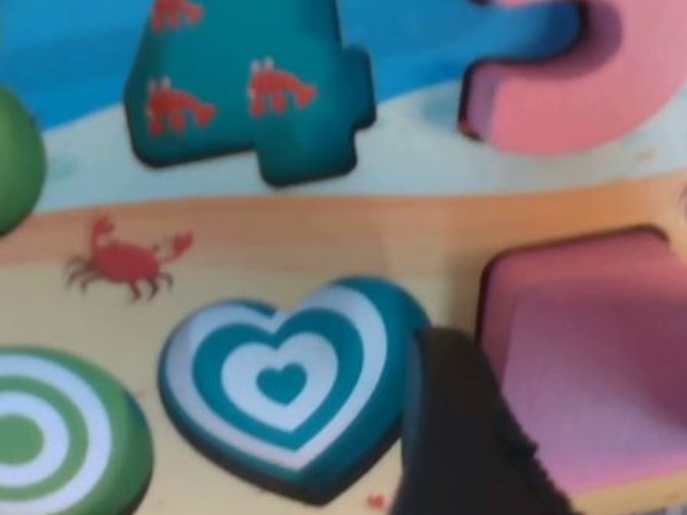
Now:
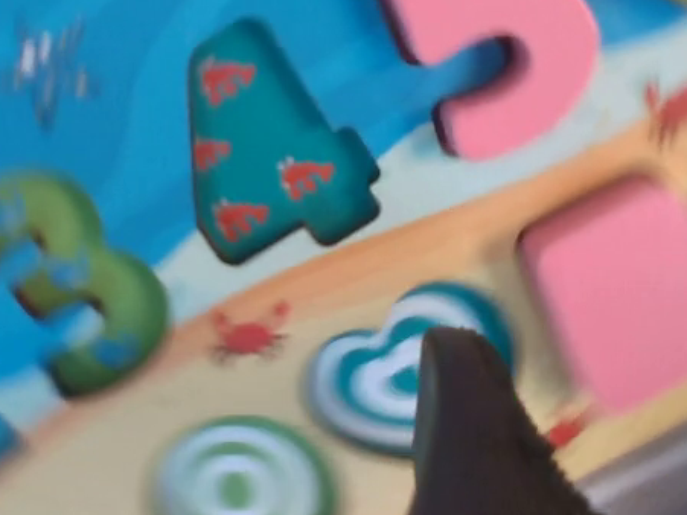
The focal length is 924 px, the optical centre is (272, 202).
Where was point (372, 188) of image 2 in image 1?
[357, 136]
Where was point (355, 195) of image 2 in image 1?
[331, 138]
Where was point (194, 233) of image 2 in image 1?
[114, 107]
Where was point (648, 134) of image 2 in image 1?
[683, 190]
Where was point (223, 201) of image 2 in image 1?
[164, 81]
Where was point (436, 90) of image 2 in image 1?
[485, 44]
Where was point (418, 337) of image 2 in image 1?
[323, 335]
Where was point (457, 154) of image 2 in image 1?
[475, 134]
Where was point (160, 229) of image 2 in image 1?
[69, 81]
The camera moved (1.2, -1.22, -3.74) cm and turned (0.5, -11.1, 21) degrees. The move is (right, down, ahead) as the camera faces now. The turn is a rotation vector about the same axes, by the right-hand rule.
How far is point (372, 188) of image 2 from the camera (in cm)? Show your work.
In image 1: (357, 136)
Lens distortion: small
Without the rotation = (357, 136) rotated by (-0.5, 11.1, -21) degrees = (509, 82)
Shift in x = 509 − 372 = 137 px
Pixels from centre = 509 − 272 = 237 px
Depth = (focal length × move right − pixels from centre × move ahead) ÷ shift = (924 × 1.2 − 237 × (-3.74)) ÷ 137 = (1108.8 − (-886.38)) ÷ 137 = 1995.18 ÷ 137 = 14.6 cm
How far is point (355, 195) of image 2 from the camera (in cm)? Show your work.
In image 1: (331, 138)
Lens distortion: small
Without the rotation = (331, 138) rotated by (-0.5, 11.1, -21) degrees = (484, 94)
Shift in x = 484 − 355 = 129 px
Pixels from centre = 484 − 272 = 212 px
Depth = (focal length × move right − pixels from centre × move ahead) ÷ shift = (924 × 1.2 − 212 × (-3.74)) ÷ 129 = (1108.8 − (-792.88)) ÷ 129 = 1901.68 ÷ 129 = 14.7 cm
